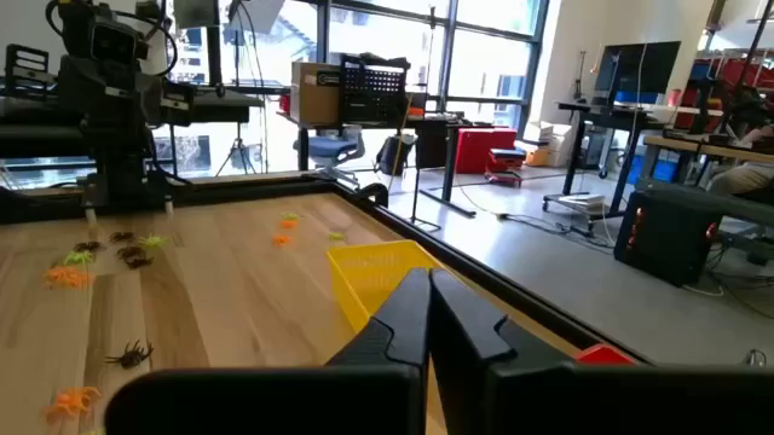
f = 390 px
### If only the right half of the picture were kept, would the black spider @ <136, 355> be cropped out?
yes

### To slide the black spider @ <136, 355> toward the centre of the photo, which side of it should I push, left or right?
left

